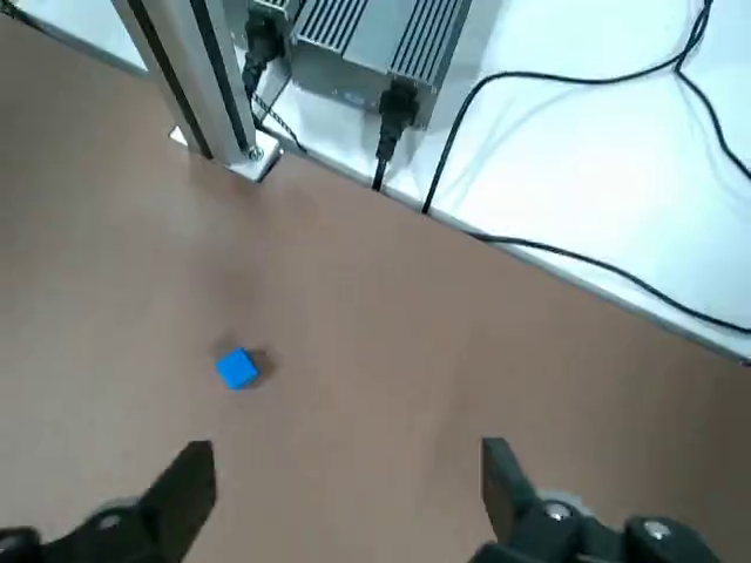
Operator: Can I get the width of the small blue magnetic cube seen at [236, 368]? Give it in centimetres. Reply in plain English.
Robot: The physical width of the small blue magnetic cube seen at [236, 368] comes out to 2.1 cm.
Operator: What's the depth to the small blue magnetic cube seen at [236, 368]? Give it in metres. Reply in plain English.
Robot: The z-distance from the camera to the small blue magnetic cube seen at [236, 368] is 0.304 m.
